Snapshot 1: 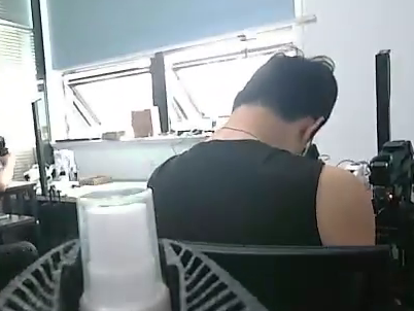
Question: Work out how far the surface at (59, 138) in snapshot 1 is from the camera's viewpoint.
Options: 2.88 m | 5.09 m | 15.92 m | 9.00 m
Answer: 2.88 m

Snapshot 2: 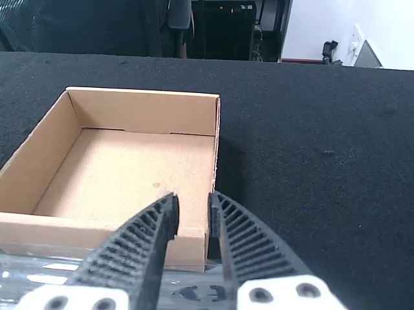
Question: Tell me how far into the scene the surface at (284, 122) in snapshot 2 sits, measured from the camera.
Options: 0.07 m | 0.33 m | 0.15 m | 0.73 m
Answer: 0.33 m

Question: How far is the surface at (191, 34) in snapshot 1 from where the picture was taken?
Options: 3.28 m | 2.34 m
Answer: 2.34 m

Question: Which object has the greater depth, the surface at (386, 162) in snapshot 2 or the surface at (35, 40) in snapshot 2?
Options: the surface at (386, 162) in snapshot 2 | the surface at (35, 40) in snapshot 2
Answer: the surface at (35, 40) in snapshot 2

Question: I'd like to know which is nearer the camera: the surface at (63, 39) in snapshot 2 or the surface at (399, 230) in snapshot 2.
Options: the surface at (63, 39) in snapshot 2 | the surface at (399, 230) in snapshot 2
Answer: the surface at (399, 230) in snapshot 2

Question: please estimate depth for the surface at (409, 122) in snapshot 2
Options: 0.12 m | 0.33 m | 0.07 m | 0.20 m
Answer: 0.33 m

